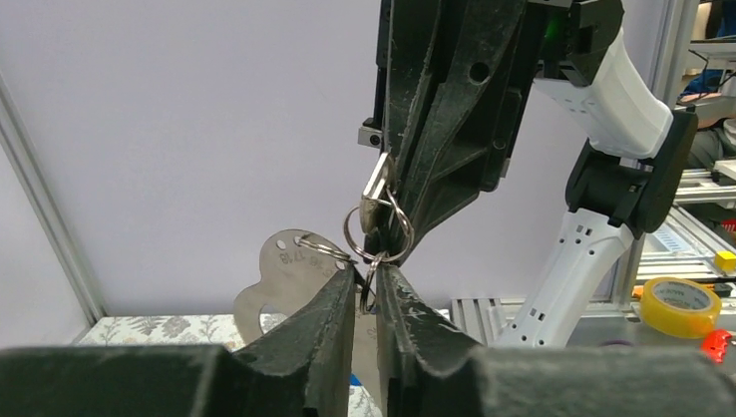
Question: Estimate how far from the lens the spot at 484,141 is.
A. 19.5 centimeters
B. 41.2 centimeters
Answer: A

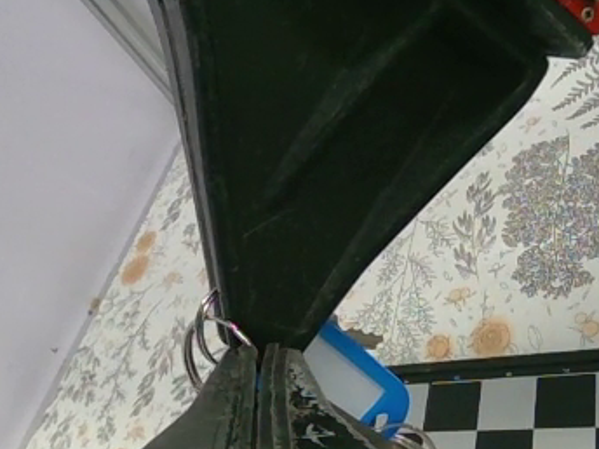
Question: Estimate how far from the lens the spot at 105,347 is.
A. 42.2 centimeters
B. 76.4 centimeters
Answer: B

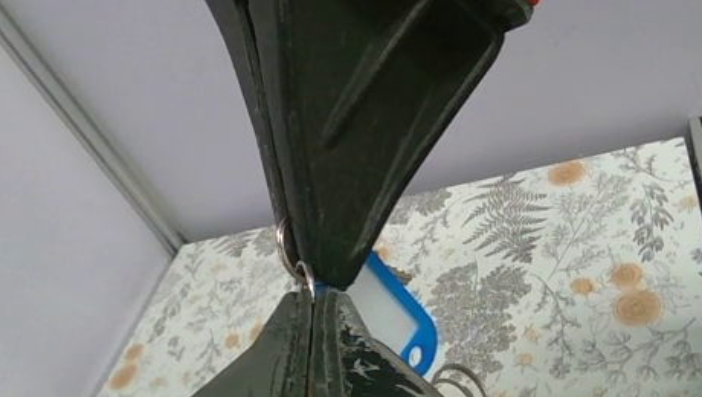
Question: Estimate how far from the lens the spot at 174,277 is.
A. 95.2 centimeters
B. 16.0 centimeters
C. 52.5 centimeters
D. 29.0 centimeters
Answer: A

